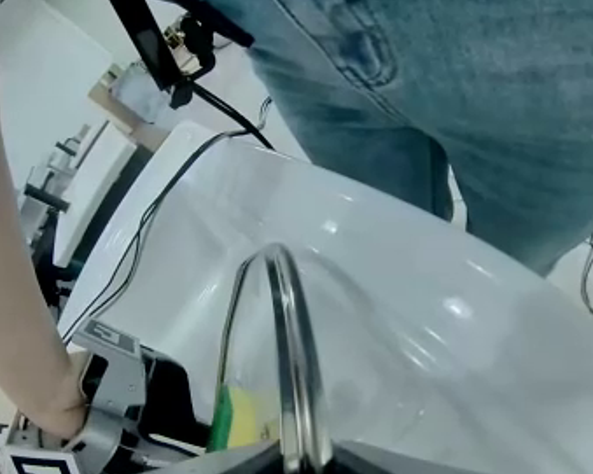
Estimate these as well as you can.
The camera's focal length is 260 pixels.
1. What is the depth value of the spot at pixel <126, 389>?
14.0 cm.
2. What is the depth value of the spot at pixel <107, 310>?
33.0 cm.
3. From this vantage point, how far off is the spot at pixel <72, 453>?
10.5 cm.
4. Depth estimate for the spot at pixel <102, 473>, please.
11.1 cm.
